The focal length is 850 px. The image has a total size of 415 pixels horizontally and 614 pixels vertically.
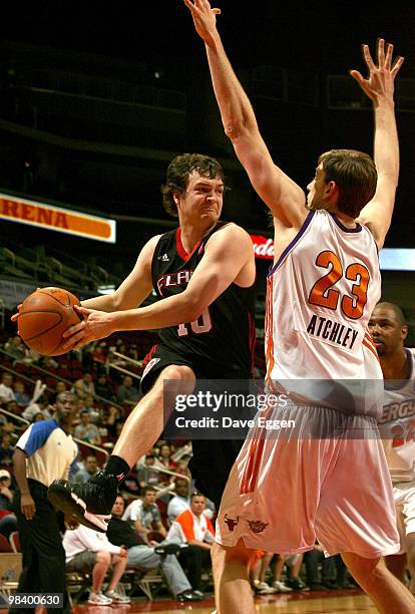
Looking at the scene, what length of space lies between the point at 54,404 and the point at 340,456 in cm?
1168

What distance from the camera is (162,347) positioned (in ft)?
14.2

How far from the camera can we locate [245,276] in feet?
14.1

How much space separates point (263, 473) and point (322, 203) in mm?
1106

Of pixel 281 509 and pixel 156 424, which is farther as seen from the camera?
pixel 156 424

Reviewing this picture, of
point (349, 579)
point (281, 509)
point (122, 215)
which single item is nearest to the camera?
point (281, 509)

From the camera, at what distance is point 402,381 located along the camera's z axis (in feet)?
17.3

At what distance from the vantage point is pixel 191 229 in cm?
439

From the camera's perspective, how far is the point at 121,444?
3.90 m

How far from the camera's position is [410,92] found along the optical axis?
29250mm

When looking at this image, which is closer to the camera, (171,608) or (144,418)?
(144,418)

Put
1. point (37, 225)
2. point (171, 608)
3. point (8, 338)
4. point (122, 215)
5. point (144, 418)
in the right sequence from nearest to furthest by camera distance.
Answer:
1. point (144, 418)
2. point (171, 608)
3. point (8, 338)
4. point (37, 225)
5. point (122, 215)

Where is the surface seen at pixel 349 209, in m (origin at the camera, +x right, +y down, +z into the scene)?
(0.57, -0.39, 3.44)

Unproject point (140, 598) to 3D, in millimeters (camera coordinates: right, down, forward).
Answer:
(-817, 3569, 10438)

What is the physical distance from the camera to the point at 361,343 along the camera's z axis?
3.43 meters

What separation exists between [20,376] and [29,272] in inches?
265

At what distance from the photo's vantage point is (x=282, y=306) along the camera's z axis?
3320 mm

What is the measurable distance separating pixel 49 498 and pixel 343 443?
139cm

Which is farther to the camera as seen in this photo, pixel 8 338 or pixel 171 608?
pixel 8 338

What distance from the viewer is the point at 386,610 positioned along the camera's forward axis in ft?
10.5

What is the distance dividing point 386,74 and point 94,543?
6662mm

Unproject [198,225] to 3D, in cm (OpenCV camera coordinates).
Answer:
(-4, -42, 438)

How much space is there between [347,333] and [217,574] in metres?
1.06
